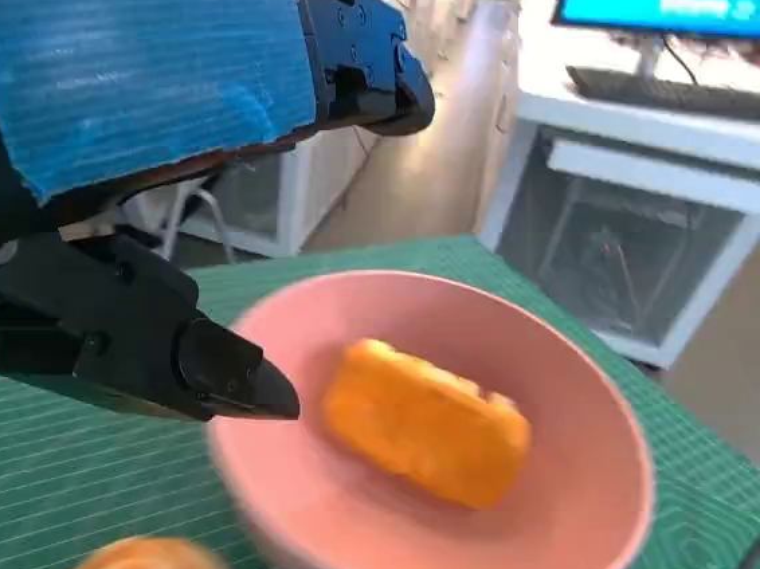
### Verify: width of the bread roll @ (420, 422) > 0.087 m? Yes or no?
No.

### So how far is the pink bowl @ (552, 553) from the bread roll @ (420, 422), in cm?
7.9 cm.

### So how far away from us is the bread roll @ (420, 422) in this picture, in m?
0.261 m.

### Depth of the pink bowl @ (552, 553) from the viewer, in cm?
20.5 cm.

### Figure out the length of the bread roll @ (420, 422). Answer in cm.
9.9 cm.

